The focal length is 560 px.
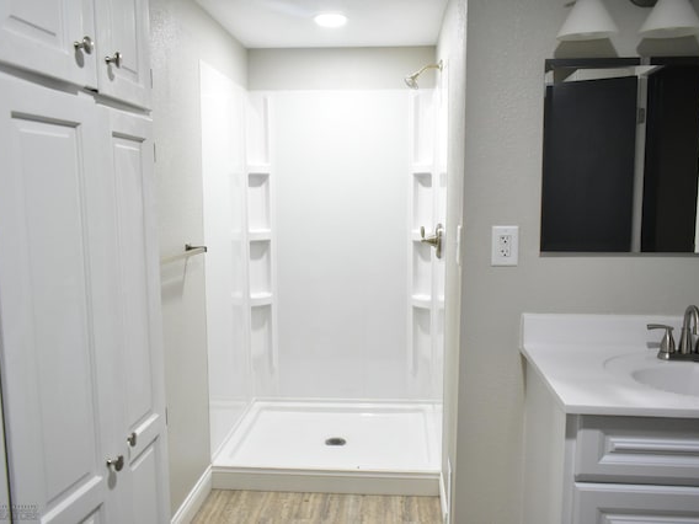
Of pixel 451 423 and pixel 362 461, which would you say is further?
pixel 362 461

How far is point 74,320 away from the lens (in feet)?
3.75

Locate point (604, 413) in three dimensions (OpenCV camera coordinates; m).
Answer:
(0.59, 0.35, 1.30)

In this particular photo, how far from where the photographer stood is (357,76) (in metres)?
3.32

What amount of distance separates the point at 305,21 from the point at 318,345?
1.88 metres

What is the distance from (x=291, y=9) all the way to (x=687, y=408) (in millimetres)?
2231

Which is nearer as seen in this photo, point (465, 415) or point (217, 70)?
point (465, 415)

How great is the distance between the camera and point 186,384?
2.37 m

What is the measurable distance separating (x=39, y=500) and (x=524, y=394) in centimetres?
138

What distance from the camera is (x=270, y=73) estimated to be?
334cm

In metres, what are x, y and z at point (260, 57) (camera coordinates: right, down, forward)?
(-0.53, -1.21, 3.33)

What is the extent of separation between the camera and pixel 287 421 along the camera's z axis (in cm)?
335

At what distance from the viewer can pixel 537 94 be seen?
1711mm

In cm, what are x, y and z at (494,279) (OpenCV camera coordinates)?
(46, 6, 178)

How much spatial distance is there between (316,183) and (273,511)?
6.03ft

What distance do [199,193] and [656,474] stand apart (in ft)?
6.54

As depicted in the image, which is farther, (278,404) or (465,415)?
(278,404)

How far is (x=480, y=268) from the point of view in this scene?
178cm

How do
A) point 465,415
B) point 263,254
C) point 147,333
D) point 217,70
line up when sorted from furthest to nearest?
point 263,254, point 217,70, point 465,415, point 147,333

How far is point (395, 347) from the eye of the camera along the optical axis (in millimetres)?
3519

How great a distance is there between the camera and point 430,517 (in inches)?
97.0

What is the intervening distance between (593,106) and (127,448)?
5.31ft

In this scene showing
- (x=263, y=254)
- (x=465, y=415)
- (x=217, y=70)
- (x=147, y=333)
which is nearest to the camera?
(x=147, y=333)
